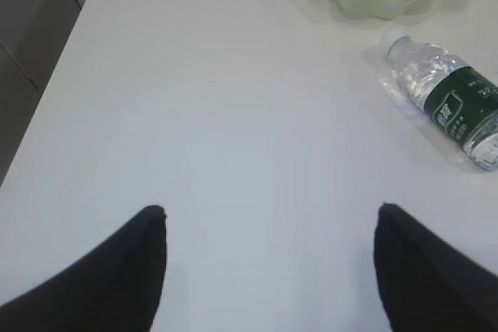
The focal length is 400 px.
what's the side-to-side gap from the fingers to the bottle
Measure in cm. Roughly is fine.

18cm to the right

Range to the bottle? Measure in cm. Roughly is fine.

36cm

